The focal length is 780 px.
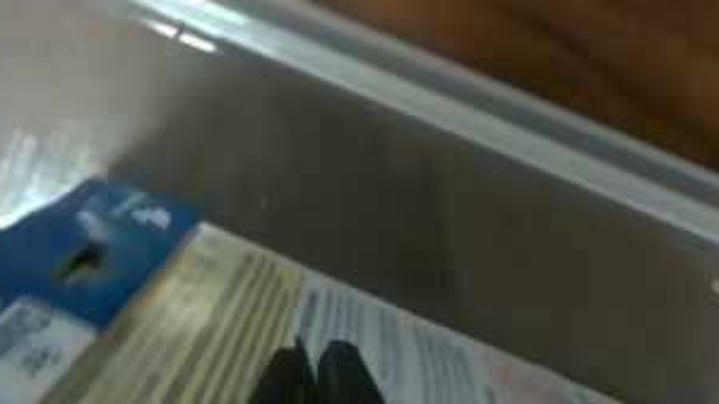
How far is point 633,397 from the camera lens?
205 mm

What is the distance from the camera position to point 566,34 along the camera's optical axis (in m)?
0.19

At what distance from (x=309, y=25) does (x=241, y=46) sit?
18 millimetres

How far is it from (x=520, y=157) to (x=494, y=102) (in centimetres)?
1.5

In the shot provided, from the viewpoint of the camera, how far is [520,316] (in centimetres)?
20.1

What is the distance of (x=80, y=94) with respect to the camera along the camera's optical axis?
191mm

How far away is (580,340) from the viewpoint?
0.20 m

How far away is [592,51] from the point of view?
0.628 feet

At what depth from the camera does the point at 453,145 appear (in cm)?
19.4

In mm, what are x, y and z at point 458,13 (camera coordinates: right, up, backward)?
(24, 46, -190)

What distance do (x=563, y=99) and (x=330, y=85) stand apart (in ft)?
0.19

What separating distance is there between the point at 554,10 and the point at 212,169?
9.3 centimetres

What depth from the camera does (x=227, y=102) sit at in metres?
0.19

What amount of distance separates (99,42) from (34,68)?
0.059 ft

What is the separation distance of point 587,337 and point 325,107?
3.43 inches

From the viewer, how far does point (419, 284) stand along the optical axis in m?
0.20

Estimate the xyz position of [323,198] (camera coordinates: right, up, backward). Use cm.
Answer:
(-0.9, 0.1, -19.6)

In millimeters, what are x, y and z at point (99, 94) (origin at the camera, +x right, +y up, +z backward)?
(-65, 27, -191)
